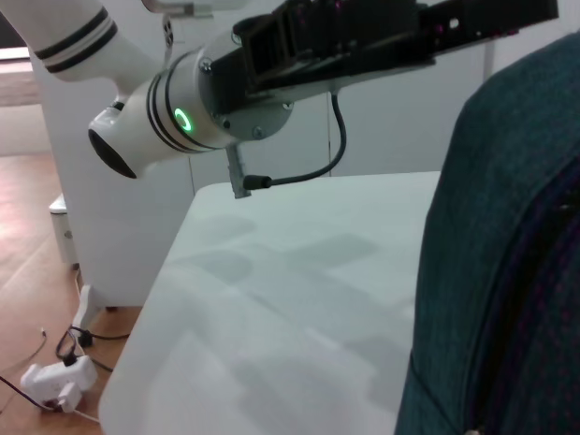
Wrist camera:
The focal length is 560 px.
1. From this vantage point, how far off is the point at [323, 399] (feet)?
1.0 ft.
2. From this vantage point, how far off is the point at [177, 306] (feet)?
1.3 ft.
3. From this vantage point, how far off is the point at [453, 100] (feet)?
3.7 ft.
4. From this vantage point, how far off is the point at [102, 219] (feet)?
5.4 ft.
